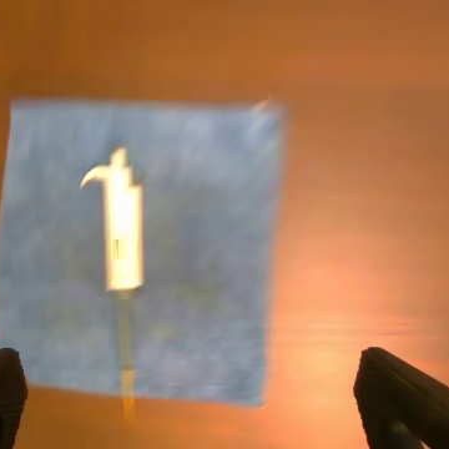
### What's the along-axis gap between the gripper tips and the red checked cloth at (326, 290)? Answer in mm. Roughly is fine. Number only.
No red checked cloth visible

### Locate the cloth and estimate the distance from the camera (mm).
(201, 250), 423mm

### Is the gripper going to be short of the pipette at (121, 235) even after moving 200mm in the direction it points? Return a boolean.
True

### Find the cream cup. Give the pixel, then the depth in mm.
No cream cup in view

